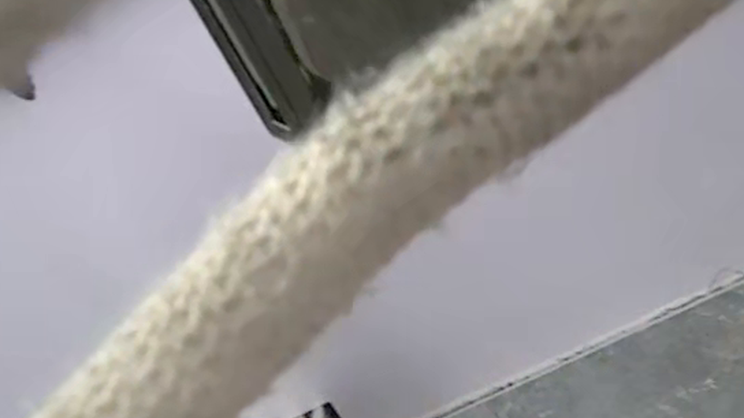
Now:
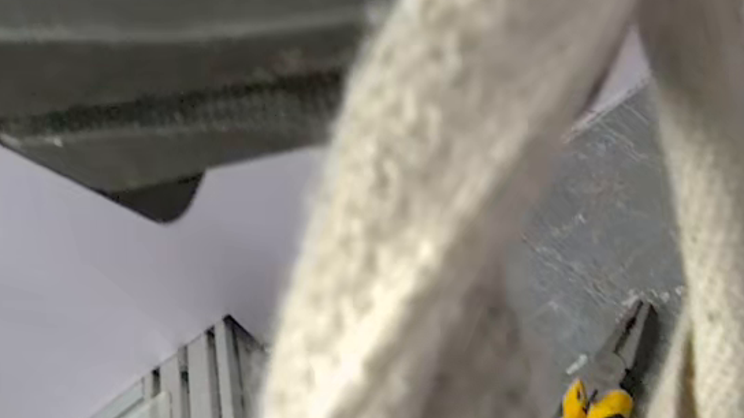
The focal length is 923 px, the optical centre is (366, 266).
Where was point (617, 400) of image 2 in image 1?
out of view
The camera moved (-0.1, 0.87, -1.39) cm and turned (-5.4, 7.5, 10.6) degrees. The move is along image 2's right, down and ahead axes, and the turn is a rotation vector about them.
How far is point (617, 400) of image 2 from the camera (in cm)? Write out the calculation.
Match in image 1: out of view, so can't triangulate
Depth ≈ 47.2 cm
